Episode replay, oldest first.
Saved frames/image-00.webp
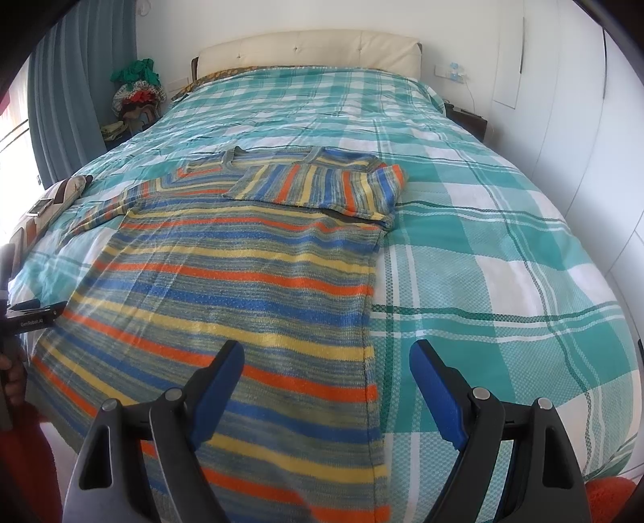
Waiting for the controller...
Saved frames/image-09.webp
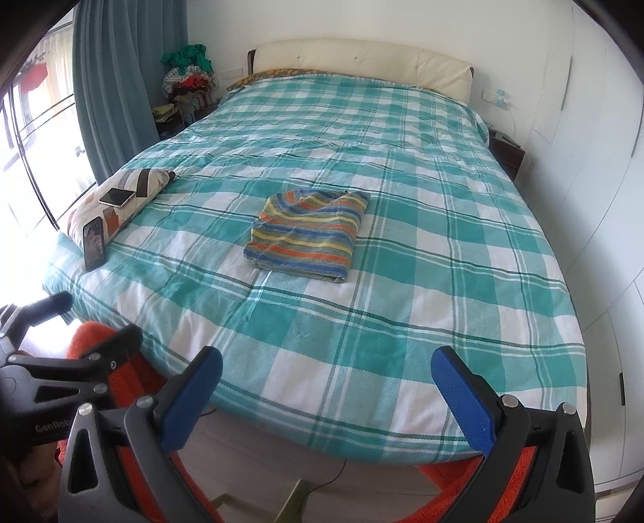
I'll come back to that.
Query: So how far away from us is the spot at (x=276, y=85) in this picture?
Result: ~132.8 centimetres
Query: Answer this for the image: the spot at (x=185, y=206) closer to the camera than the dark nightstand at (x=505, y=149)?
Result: Yes
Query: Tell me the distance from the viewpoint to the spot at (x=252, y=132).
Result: ~98.1 centimetres
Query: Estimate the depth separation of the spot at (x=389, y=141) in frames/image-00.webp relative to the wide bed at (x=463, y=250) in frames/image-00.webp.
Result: ~23.2 centimetres
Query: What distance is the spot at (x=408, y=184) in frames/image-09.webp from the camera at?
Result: ~63.0 centimetres
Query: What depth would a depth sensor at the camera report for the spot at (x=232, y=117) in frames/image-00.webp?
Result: ~82.8 centimetres
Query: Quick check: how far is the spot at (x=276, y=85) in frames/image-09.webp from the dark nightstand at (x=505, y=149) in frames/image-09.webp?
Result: ~166.1 centimetres
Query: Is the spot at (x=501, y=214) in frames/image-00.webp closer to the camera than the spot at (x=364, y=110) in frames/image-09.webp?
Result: Yes
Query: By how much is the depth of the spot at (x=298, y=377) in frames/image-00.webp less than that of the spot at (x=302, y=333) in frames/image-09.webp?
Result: 20.8 centimetres
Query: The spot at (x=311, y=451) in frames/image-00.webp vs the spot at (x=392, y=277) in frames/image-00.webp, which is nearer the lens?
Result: The spot at (x=311, y=451) in frames/image-00.webp
